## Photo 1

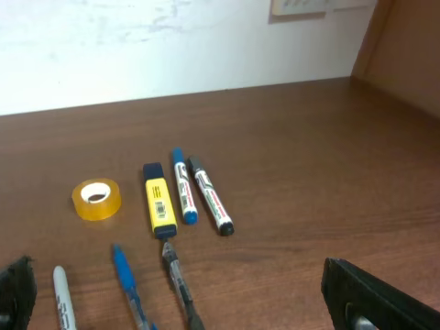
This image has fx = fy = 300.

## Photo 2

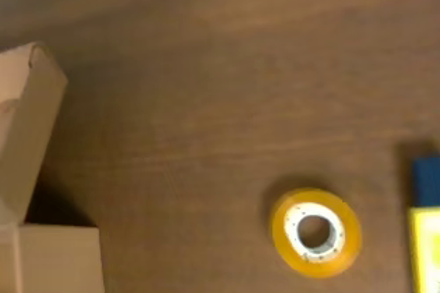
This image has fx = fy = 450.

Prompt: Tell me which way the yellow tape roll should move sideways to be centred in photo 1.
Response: Right

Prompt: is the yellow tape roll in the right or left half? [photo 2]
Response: Right

